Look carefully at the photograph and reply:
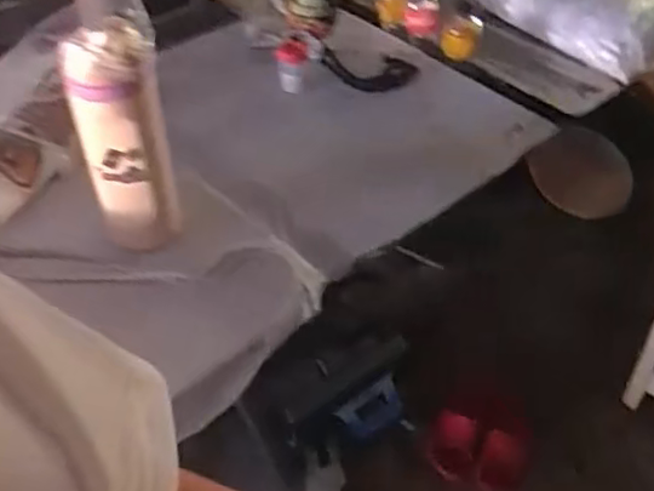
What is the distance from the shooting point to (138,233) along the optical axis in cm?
88.9

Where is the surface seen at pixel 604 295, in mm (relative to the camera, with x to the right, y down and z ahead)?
(815, 147, 2156)

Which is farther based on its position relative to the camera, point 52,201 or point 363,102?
point 363,102

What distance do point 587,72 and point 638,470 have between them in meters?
0.934

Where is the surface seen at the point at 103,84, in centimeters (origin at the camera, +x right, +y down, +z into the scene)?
(-20.8, -15.4, 75.9)

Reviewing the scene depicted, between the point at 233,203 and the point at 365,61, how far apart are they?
359 mm

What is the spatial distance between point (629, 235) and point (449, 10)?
3.668 feet

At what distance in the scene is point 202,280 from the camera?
0.881 m

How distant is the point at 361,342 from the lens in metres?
1.555

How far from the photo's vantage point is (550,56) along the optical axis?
1.148 metres

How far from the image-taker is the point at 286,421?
1434 mm

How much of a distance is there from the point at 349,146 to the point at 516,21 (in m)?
0.431

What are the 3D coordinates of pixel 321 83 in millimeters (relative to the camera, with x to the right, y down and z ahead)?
(-5, -249, 1173)

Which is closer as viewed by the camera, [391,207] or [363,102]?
[391,207]

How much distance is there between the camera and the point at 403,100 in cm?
114.1

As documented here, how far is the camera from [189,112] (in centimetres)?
111.1

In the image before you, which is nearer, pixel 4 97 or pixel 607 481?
pixel 4 97

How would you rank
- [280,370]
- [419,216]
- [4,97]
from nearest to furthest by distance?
[419,216]
[4,97]
[280,370]

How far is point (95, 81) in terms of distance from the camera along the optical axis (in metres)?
0.761

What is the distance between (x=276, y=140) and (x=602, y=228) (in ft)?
4.053

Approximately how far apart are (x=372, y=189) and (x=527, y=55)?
398 mm

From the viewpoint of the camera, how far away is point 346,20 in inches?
49.10

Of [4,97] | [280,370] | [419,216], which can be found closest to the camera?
[419,216]
